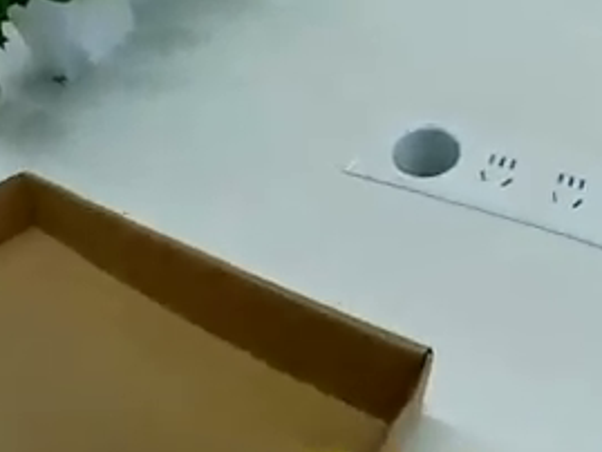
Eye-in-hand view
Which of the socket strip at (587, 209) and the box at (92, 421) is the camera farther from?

The socket strip

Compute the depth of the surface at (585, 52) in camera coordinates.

30.1cm

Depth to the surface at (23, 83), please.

59.0cm

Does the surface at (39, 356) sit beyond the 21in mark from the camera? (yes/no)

No

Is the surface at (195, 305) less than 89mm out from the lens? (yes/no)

No

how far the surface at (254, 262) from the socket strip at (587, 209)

18.7cm

